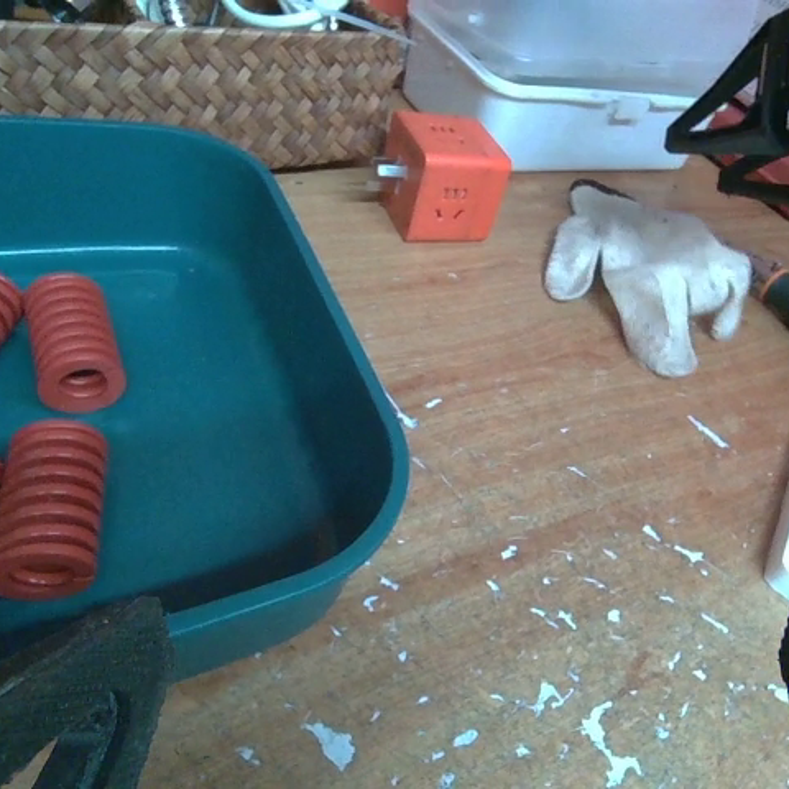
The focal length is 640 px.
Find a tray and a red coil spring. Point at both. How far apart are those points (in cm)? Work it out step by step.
Tray: at (258, 467), depth ≈ 25.7 cm
Red coil spring: at (43, 546), depth ≈ 18.5 cm
Difference across the image ≈ 4.3 cm
Depth difference = 25.7 − 18.5 = 7.2 cm
Total distance = √(difference across the image² + depth difference²) = √(4.3² + 7.2²) = 8.4 cm
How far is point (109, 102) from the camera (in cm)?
31.8
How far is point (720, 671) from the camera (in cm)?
25.6
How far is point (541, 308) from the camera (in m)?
0.40
